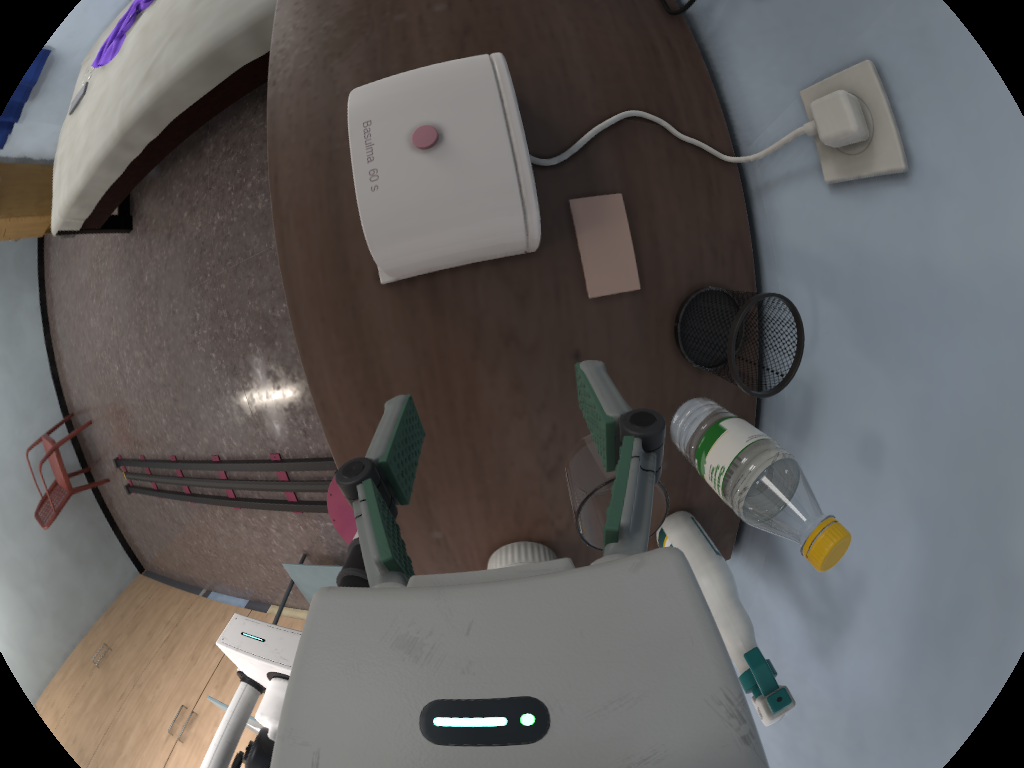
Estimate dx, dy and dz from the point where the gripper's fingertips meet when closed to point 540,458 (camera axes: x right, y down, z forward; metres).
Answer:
(0.035, 0.062, 0.183)

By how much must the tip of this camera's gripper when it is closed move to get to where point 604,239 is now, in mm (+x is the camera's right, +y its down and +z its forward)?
(88, -138, 122)

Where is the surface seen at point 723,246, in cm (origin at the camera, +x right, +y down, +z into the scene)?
(20.9, -13.6, 28.2)

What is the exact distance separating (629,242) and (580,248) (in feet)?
0.15

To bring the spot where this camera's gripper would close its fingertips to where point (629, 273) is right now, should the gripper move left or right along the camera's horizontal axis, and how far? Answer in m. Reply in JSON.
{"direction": "right", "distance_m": 0.112}

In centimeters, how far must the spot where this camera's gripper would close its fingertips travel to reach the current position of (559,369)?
16.7

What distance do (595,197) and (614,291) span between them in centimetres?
8.6

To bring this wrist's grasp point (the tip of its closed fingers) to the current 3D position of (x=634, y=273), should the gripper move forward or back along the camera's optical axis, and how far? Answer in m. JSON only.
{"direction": "forward", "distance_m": 0.130}

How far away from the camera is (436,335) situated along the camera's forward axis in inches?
11.99

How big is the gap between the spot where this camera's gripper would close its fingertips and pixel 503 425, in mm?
175

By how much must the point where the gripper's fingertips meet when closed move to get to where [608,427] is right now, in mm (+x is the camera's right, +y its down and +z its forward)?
(40, 3, -42)

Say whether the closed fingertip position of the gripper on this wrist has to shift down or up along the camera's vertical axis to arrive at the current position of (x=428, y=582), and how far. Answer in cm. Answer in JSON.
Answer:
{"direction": "down", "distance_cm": 2.9}

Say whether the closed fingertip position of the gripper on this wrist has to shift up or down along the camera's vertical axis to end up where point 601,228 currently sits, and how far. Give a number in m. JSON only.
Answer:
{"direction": "up", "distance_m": 0.148}

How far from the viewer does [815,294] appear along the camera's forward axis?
0.22m

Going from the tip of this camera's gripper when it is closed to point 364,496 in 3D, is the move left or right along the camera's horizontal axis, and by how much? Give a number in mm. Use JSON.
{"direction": "left", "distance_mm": 41}

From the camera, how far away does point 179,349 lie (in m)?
1.12

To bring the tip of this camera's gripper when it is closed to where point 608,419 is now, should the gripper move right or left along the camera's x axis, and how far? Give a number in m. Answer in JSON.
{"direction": "right", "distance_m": 0.040}

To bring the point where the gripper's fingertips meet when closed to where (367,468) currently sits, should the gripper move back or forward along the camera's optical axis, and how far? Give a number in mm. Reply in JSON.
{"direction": "back", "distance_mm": 45}

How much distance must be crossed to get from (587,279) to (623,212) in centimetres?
7.1

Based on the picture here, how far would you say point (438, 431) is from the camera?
1.086ft
